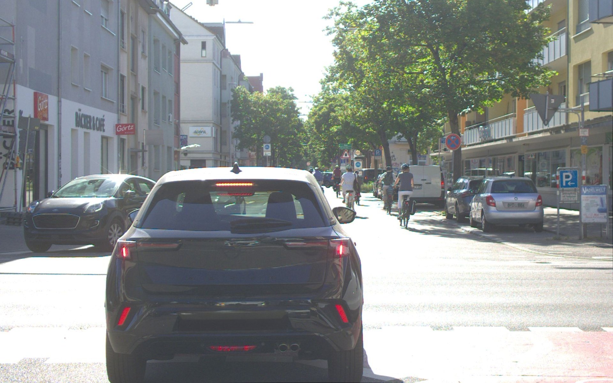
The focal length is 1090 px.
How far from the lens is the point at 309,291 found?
7039mm

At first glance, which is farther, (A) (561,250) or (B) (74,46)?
(B) (74,46)

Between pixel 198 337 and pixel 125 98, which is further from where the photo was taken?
pixel 125 98

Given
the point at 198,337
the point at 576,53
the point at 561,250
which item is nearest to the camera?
the point at 198,337

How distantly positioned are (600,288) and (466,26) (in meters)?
22.9

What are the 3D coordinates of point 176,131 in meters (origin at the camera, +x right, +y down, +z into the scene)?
(-7.48, -3.23, 63.77)

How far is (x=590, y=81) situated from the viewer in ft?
140

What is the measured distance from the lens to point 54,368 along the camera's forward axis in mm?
8564

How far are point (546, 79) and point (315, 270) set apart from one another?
36801mm

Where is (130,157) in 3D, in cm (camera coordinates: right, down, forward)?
(-747, -127, 4687)

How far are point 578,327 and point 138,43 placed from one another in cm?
4181

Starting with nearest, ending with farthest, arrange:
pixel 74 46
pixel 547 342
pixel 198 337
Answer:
pixel 198 337, pixel 547 342, pixel 74 46

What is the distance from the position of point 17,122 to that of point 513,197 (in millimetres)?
13842

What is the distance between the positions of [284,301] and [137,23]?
44776mm

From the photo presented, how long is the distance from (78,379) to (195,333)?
1.81 metres

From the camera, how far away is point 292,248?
708 cm

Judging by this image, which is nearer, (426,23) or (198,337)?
(198,337)

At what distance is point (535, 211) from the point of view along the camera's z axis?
2907 centimetres

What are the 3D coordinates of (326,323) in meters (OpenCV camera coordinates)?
(0.14, 0.88, 7.15)

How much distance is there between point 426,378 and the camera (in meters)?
8.13

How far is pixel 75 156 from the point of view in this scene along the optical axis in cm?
3674

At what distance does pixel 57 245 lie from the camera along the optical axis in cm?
2142

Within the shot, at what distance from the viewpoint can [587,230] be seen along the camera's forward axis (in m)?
29.5
